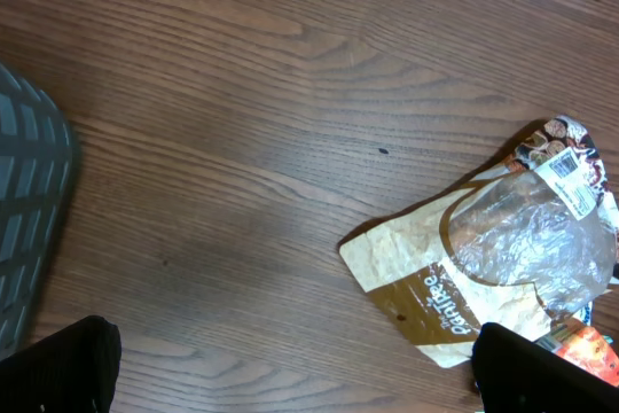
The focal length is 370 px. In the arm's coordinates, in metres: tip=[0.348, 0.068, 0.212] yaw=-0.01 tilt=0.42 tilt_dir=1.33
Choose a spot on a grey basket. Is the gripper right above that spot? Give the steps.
Grey basket: pixel (0, 141)
Spot straight below the gripper: (266, 233)
Offset right in the image ≈ -0.134 m
Offset up in the image ≈ 0.061 m
Image right, in the arm's axes = (cos(yaw), sin(yaw)) = (cos(-0.01), sin(-0.01)) = (1.000, -0.010)
Image up, in the arm's axes = (-sin(yaw), cos(yaw)) = (0.010, 1.000)
Move = offset right × image right + offset up × image up = -0.134 × (1.000, -0.010) + 0.061 × (0.010, 1.000) = (-0.133, 0.062) m
Goal = tip + move = (0.348, 0.068) + (-0.133, 0.062) = (0.215, 0.130) m
Length of the move = √((-0.133)² + 0.062²) = 0.147 m
Lined up (within 0.02 m)? 0.147 ≥ 0.02, so no
